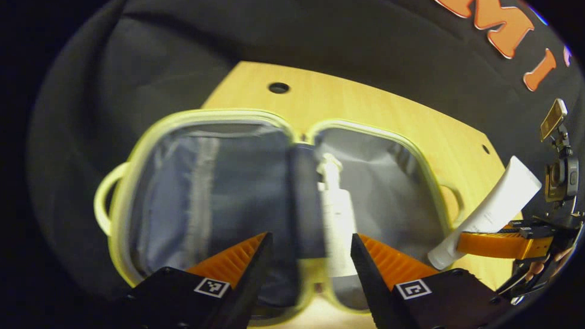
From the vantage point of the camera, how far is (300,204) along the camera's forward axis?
0.21 m

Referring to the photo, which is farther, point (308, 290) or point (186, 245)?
point (186, 245)

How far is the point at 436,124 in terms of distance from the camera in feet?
1.75

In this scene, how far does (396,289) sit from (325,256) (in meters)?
0.12

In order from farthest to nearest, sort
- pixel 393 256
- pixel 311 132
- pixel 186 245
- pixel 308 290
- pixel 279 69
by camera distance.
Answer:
pixel 279 69, pixel 311 132, pixel 186 245, pixel 308 290, pixel 393 256

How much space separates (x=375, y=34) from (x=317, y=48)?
157 mm

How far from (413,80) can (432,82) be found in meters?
0.07

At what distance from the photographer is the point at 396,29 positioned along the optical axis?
0.958 ft

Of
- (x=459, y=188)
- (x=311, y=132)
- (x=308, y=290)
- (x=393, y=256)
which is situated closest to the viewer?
(x=393, y=256)

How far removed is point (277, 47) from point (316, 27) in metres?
0.12

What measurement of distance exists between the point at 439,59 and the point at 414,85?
0.503 ft

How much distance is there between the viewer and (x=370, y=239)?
12.5 centimetres

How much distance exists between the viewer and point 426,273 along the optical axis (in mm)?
70

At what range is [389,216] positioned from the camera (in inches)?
11.33

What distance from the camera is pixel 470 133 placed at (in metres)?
0.57

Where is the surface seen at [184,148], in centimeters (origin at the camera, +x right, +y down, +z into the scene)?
(-17.7, -2.8, 27.7)

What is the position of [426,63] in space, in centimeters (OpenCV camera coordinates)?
(36.7, -32.2, 36.8)

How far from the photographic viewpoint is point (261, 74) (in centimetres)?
50.2

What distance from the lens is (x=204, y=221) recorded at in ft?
0.76

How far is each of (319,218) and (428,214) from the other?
0.20 meters

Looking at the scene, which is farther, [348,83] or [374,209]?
[348,83]

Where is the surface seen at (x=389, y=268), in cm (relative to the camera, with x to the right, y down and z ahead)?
(5.3, 6.8, 8.4)

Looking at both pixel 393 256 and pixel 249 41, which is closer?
pixel 393 256
